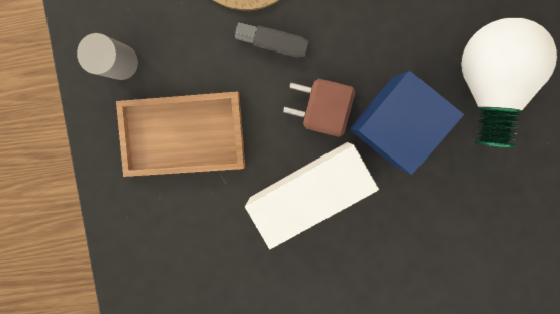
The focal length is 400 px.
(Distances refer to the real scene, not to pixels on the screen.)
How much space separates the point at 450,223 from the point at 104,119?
28.5cm

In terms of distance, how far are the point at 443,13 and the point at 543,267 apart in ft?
0.685

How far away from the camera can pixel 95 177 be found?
32.4 centimetres

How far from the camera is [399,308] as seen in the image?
327 mm

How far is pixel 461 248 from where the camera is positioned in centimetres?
32.1

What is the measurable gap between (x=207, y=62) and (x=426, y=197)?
0.655 feet

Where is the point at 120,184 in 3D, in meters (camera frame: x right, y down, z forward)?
(-0.129, 0.022, 0.324)

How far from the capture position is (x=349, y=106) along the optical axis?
0.300 meters

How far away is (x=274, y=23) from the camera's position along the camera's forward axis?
309mm

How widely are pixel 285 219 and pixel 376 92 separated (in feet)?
0.393

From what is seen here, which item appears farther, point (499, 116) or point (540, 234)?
point (540, 234)

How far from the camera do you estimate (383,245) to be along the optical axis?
32.2 centimetres

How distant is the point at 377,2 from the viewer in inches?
12.02

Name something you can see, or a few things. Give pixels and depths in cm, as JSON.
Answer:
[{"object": "plug", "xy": [325, 106], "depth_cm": 29.9}, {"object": "cylinder", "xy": [107, 57], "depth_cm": 27.5}, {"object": "block", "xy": [310, 195], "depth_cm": 28.3}, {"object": "tray", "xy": [181, 134], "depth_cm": 31.6}, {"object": "bulb", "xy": [506, 73], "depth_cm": 25.8}]

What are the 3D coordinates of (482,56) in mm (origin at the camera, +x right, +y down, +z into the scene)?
(131, -66, 265)

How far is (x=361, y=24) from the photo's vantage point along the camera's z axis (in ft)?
1.007

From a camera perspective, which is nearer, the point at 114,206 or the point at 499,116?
the point at 499,116
